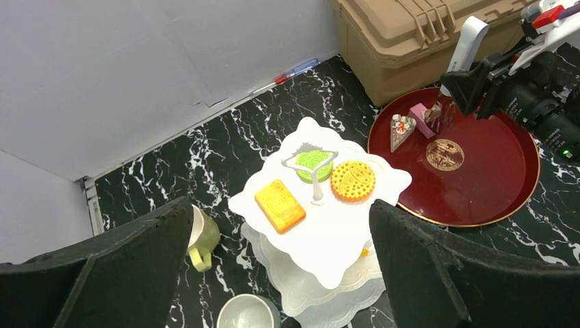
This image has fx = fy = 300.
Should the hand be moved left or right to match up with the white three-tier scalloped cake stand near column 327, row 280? Right.
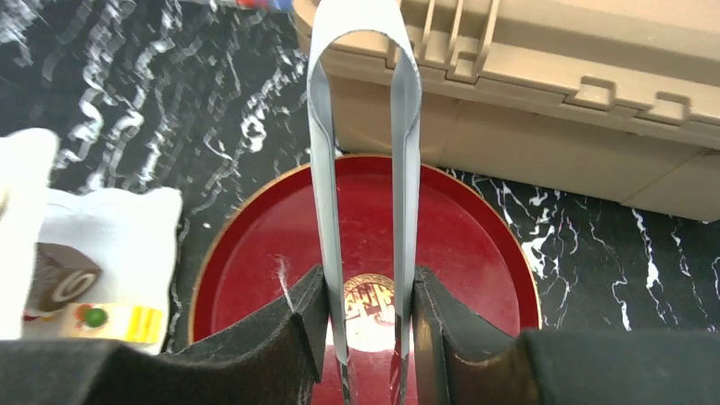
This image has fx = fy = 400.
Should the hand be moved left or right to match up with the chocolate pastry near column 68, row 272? Left.
